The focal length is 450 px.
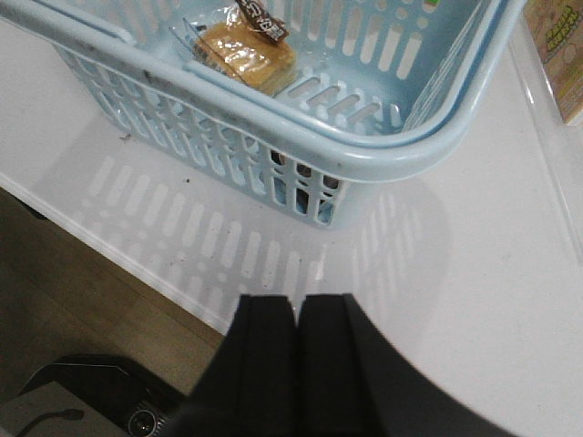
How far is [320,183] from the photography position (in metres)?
0.284

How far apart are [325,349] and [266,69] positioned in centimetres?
34.5

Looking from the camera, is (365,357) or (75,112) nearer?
(365,357)

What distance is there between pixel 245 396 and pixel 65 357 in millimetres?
1250

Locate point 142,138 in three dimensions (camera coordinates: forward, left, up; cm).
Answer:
(40.6, 13.2, 6.2)

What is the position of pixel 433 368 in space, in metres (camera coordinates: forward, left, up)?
(0.353, -0.113, -0.125)

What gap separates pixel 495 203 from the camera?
1.355 feet

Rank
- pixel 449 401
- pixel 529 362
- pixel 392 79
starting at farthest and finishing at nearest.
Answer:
pixel 392 79, pixel 529 362, pixel 449 401

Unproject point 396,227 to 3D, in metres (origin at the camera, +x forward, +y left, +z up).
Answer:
(0.400, -0.096, -0.017)

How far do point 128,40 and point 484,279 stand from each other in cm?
32.5

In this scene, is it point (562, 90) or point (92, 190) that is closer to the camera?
point (92, 190)

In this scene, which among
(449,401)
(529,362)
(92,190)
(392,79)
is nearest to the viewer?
(449,401)

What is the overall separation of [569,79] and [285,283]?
1.091ft

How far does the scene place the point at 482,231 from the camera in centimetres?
40.1

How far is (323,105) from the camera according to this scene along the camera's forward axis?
1.446 feet

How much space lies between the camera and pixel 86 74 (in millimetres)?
325

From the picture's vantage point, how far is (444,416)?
68 mm

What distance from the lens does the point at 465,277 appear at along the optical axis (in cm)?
38.4

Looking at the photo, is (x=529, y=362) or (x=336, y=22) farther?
(x=336, y=22)

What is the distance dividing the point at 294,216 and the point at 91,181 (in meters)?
0.185

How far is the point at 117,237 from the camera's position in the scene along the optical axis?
0.386 meters

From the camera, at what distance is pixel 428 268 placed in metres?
0.386

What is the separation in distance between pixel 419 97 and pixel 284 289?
0.204 m
